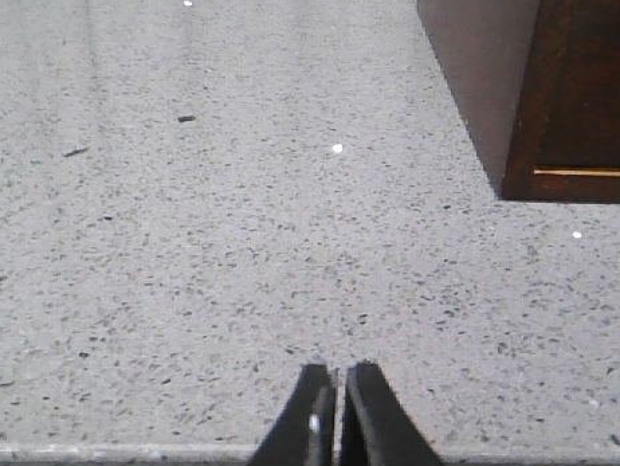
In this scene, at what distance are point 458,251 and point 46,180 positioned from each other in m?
0.16

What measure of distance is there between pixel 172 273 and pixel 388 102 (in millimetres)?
162

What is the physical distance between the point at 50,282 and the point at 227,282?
0.06 meters

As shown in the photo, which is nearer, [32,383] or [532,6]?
[32,383]

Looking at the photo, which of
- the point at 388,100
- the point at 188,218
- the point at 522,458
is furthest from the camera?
the point at 388,100

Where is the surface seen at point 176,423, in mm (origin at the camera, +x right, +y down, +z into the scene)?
(-33, 48, 170)

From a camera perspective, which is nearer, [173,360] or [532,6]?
[173,360]

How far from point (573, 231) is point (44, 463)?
18.6 centimetres

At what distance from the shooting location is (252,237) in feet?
0.77

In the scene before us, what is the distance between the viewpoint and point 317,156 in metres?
0.28

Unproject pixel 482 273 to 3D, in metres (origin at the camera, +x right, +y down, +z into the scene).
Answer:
(0.058, 0.013, 0.219)

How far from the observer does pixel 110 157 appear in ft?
0.92

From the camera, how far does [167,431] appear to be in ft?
0.55

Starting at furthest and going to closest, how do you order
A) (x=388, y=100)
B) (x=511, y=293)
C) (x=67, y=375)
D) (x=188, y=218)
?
(x=388, y=100) > (x=188, y=218) > (x=511, y=293) > (x=67, y=375)

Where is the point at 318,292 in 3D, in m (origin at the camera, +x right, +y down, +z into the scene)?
(0.003, 0.019, 0.211)

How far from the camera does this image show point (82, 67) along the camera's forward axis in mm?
359

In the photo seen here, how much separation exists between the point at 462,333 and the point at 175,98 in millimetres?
199

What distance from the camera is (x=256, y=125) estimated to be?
1.010ft

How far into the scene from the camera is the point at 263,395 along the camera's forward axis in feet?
0.58

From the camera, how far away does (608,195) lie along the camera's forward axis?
25.2cm

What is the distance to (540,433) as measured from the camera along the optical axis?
0.17 m

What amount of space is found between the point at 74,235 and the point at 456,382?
0.14m

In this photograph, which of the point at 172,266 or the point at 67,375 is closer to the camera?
the point at 67,375
